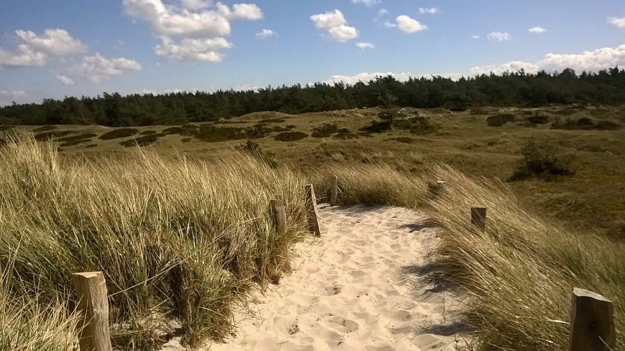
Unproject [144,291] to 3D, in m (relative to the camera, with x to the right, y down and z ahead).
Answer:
(-1.36, 0.94, 3.40)

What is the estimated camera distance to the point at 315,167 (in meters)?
15.9

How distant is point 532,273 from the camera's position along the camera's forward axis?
339cm

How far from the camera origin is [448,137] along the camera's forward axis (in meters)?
25.1

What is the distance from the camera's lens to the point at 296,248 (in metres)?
5.88

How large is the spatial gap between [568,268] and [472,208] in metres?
1.46

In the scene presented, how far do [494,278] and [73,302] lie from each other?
3.30m

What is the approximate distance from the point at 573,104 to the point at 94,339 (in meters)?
41.6

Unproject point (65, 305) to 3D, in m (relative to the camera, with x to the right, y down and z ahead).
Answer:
(-1.84, 0.97, 3.13)

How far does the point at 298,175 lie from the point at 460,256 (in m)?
3.85

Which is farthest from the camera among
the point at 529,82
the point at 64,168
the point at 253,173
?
the point at 529,82

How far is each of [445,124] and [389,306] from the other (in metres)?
26.3

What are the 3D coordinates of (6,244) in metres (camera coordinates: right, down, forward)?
(-2.46, 0.55, 3.37)

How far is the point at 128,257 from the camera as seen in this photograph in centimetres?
354

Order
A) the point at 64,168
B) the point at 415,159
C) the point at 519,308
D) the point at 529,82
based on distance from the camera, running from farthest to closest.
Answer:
the point at 529,82
the point at 415,159
the point at 64,168
the point at 519,308

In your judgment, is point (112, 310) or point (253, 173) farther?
point (253, 173)

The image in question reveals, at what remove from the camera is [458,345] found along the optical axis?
10.4ft

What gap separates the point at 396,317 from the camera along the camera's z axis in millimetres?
3977

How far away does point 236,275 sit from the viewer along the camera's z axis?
436cm

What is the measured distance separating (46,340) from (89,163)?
190 inches

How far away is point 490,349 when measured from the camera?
9.34 feet

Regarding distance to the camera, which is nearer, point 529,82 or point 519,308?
point 519,308

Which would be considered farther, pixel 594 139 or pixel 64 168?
pixel 594 139
